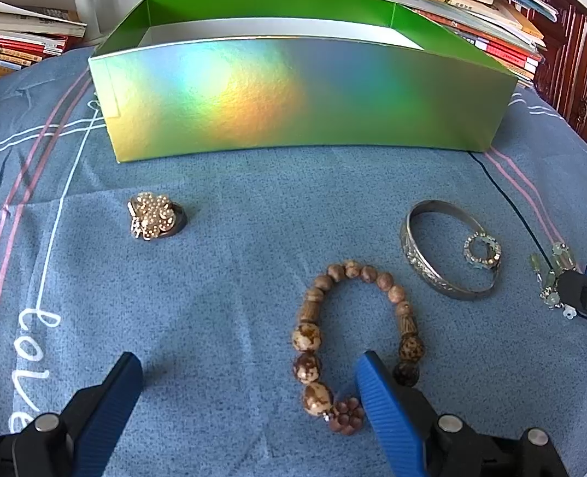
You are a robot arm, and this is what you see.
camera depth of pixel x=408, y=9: 28.6 cm
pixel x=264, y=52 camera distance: 15.1 cm
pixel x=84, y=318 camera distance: 12.0 cm
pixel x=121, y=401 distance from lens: 8.5 cm
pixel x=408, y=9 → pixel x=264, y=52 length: 24.9 cm
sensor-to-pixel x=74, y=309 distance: 12.2 cm
